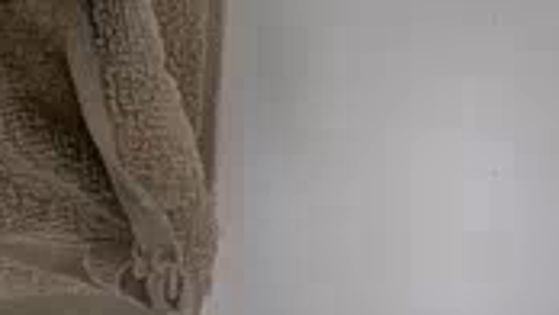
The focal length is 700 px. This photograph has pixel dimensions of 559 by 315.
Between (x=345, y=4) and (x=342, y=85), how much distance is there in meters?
0.03

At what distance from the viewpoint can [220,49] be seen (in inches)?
9.92

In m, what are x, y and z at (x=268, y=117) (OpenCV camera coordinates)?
(-0.003, -0.015, 0.269)

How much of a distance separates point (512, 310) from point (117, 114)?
0.21 metres

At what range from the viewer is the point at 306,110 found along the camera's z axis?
10.72 inches

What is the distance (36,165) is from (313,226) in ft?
0.35

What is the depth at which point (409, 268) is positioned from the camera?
303 millimetres

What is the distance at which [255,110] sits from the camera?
267 millimetres

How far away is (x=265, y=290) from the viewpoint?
0.939 feet

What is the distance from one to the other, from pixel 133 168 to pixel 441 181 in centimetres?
13.6

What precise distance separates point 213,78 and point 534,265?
17.9 centimetres

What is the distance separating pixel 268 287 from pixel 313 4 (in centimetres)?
11.3

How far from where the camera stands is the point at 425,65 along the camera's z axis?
281 millimetres

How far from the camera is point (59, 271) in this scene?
25.4cm

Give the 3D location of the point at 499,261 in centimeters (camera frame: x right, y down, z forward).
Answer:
(10.3, 4.9, 31.5)

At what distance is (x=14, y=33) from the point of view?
0.760 feet

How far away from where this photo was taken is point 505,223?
1.020 feet

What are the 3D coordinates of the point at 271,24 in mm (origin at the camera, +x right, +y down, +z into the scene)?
(-2, -49, 261)
